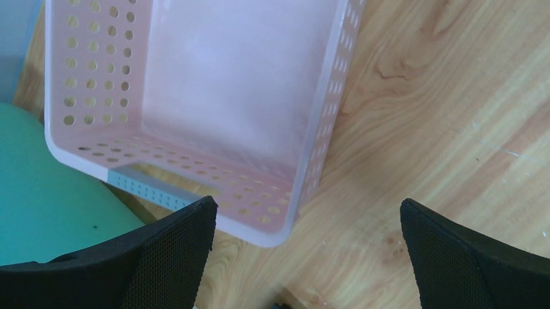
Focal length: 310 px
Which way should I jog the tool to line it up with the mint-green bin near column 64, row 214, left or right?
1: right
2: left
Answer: 2: left
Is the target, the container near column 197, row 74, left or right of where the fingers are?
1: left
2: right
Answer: 1: left
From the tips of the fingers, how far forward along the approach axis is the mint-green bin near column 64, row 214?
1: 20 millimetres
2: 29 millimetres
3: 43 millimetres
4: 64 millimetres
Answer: 3: 43 millimetres
